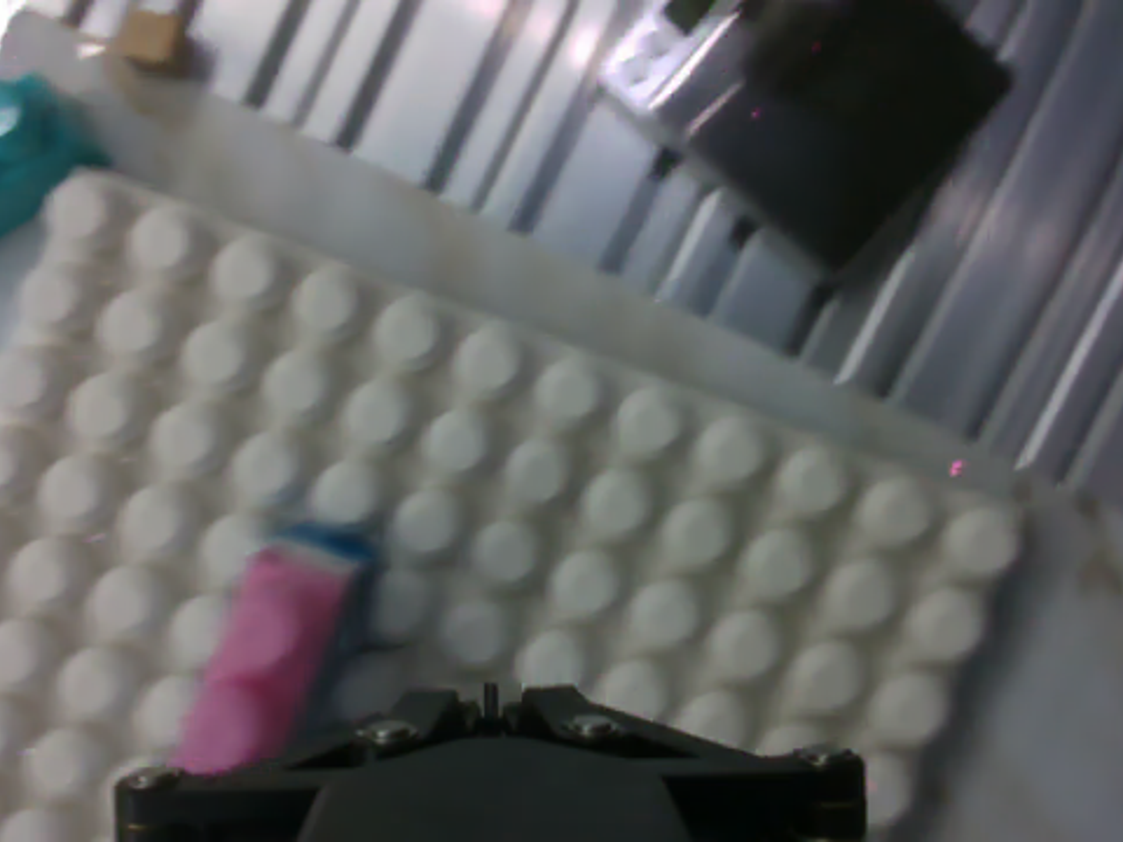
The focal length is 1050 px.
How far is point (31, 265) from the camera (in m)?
0.42
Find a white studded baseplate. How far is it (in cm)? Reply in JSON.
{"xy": [651, 550], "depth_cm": 38.7}
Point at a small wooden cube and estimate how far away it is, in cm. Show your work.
Position in the image: (157, 50)
Edge pixels: (117, 36), (186, 46)
Apparent size = sqrt((186 - 117)^2 + (46 - 36)^2) = 70 px
True size: about 2.6 cm
Distance = focal length * true size / apparent size = 1050 * 2.6 / 70 = 39.0 cm
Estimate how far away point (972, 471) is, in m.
0.42
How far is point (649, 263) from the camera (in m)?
0.42
